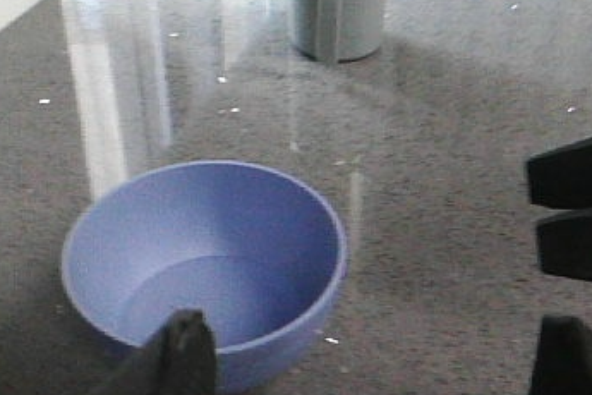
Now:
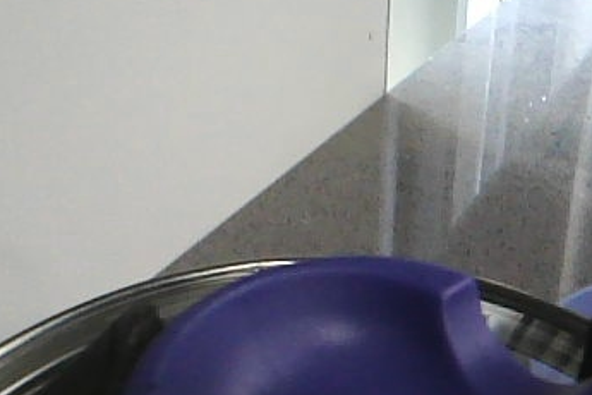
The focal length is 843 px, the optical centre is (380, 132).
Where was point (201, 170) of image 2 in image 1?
out of view
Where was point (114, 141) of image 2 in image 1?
out of view
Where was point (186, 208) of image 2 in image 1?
out of view
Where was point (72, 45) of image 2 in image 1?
out of view
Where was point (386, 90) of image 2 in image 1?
out of view
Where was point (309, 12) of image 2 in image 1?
out of view
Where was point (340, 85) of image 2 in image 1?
out of view
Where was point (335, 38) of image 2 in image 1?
out of view
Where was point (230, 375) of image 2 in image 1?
out of view
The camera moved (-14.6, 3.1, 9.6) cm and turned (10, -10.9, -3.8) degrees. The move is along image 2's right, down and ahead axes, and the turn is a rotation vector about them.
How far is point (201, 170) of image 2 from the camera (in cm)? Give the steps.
Match in image 1: out of view, so can't triangulate
Depth by eye ≈ 52.4 cm
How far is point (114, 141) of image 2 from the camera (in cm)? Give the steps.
Match in image 1: out of view, so can't triangulate
Depth by eye ≈ 44.0 cm
